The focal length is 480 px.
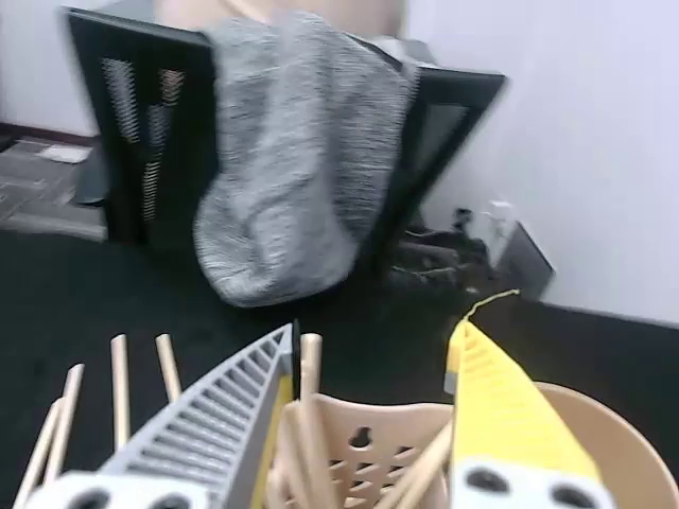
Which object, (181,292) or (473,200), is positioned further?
(473,200)

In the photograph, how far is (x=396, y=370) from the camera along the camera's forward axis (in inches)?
17.50

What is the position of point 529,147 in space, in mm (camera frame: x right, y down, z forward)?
(577, -286, 1380)

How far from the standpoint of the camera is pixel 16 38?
5.376ft

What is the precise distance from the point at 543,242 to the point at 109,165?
1106mm

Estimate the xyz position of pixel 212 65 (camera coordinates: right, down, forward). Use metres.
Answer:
(-0.101, -0.161, 0.425)

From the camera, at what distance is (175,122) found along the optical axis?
1.598ft

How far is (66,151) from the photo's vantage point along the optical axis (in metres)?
1.800

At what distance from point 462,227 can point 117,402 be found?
146.9 centimetres

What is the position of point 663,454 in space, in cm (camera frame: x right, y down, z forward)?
(29.7, 18.2, 42.3)

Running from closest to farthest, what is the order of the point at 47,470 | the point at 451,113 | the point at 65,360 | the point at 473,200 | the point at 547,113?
the point at 47,470, the point at 65,360, the point at 451,113, the point at 547,113, the point at 473,200

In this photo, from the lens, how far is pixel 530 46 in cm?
139.4

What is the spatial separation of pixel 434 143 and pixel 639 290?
65.9 centimetres

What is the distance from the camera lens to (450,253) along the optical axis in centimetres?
155.5

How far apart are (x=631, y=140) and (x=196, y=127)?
0.949 m

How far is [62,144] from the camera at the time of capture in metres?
1.831

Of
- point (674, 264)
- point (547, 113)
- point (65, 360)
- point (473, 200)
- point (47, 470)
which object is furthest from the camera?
point (473, 200)

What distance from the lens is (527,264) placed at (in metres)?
1.312

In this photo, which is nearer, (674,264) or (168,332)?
(168,332)

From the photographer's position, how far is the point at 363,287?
52.9 centimetres

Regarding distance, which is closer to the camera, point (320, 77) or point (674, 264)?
point (320, 77)

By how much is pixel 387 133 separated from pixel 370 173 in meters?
0.043

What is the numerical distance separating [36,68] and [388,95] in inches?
67.96
